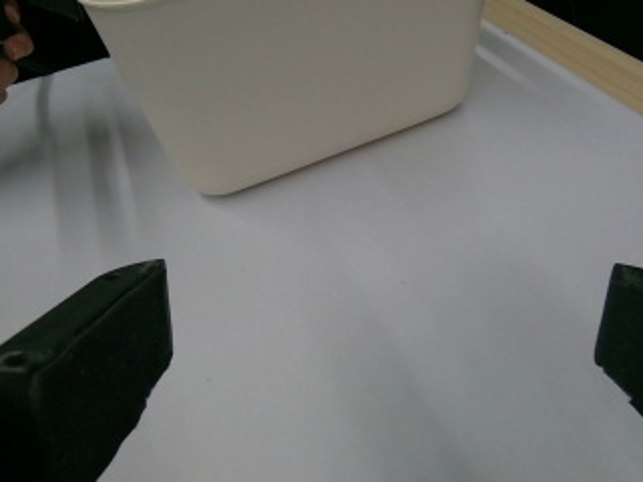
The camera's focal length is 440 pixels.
<question>What's the distance to the surface at (145, 428) from the camera position? (in mm) No need to be exact. Return JSON.</question>
<answer>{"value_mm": 232}</answer>
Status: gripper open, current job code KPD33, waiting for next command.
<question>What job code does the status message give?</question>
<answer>KPD33</answer>
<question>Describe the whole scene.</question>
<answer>A wrist camera looks down at a white surface, with a dark gripper jaw on each side of the view. An off-white container stands at the top, and a strip of light wood runs along the upper right. A few fingers show at the upper left edge.</answer>
<question>depth from camera for the bin near (298, 83)
(in mm) No need to be exact. Return JSON.</question>
<answer>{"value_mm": 275}</answer>
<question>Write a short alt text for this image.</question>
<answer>A pale plastic container on a white surface, seen between two dark gripper jaws.</answer>
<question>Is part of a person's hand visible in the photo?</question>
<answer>Yes, some fingers can be seen at the upper left edge.</answer>
